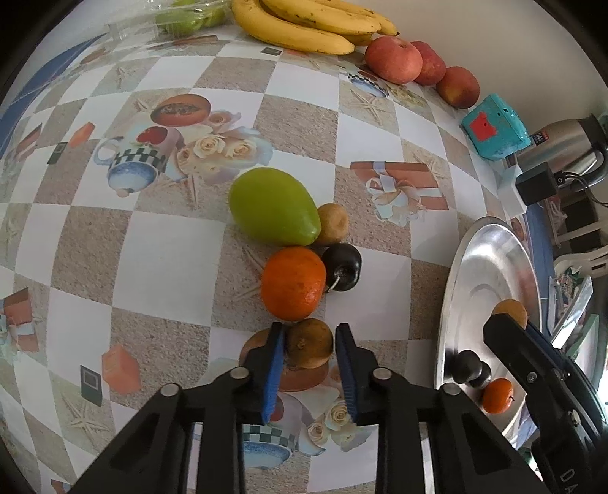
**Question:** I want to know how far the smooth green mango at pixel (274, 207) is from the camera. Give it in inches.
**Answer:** approximately 4 in

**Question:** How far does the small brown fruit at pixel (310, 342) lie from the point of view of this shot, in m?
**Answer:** approximately 0.11 m

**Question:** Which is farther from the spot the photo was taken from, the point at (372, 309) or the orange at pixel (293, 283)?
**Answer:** the point at (372, 309)

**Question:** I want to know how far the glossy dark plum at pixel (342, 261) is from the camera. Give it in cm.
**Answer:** approximately 12 cm

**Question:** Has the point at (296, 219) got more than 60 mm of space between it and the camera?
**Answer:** yes

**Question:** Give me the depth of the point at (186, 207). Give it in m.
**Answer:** approximately 0.13 m

